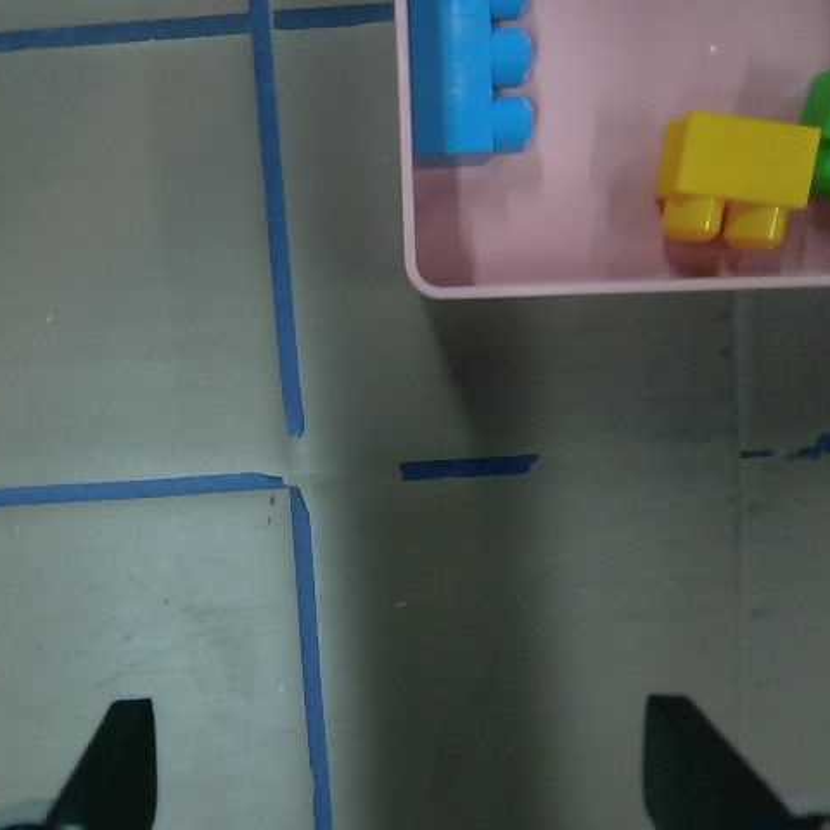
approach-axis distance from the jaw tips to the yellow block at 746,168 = 24.4 cm
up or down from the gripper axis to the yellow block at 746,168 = up
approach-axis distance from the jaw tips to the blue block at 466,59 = 24.7 cm
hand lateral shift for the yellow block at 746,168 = 17.9 cm to the right
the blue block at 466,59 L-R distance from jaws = 4.5 cm to the right
